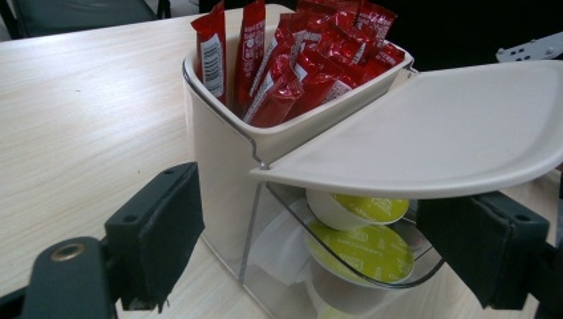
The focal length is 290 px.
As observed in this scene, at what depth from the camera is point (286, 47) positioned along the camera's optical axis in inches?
5.43

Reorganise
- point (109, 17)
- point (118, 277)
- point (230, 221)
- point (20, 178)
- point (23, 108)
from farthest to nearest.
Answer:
1. point (109, 17)
2. point (23, 108)
3. point (20, 178)
4. point (230, 221)
5. point (118, 277)

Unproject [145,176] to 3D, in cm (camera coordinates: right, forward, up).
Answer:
(-12.0, 25.3, -1.4)

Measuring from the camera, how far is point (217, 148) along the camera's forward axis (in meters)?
0.138

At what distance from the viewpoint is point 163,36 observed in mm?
433

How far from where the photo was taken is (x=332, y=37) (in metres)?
0.175

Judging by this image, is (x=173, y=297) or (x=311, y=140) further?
(x=173, y=297)

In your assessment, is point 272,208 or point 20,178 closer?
point 272,208

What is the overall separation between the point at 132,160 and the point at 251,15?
0.600 feet

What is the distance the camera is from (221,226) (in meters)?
0.182

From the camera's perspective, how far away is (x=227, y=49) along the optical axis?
15.5 centimetres

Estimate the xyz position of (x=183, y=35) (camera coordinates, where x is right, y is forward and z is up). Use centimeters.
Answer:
(-15.3, 44.8, 19.4)

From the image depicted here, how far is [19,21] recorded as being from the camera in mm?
797

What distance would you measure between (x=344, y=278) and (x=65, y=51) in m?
0.422

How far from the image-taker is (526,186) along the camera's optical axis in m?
0.358

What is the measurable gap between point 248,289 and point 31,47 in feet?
1.286

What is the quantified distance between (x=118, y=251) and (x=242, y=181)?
0.245ft
